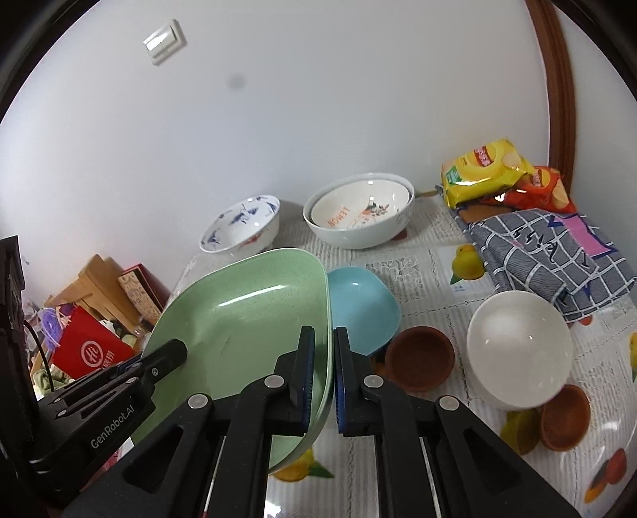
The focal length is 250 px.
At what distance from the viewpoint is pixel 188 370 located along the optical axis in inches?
5.97

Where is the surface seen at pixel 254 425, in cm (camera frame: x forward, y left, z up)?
(5.7, 1.9, -4.3)

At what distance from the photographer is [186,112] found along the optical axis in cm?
38.3

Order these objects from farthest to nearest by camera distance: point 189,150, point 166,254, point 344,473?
point 166,254, point 189,150, point 344,473

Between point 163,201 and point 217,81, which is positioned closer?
point 217,81

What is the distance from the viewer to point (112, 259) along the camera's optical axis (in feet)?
2.198

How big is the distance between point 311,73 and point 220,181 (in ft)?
1.010

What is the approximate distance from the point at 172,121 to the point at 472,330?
0.643m

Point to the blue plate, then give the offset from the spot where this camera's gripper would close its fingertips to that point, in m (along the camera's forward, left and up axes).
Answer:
[362,307], offset (0.188, -0.050, -0.011)

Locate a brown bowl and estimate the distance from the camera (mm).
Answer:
(420, 357), 231 mm

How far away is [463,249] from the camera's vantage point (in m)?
0.326

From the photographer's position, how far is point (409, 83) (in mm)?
341

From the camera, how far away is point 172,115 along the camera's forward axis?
1.258 feet

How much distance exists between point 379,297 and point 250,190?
381 mm

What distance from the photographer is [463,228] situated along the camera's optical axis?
363 mm

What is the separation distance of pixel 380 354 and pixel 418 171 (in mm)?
393

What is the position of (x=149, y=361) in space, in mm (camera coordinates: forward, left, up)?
(120, 111, -57)

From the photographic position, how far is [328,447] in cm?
20.7

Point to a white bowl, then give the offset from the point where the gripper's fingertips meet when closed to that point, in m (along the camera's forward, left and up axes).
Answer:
[520,349], offset (0.074, -0.223, -0.052)

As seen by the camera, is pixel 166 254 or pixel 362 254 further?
pixel 166 254
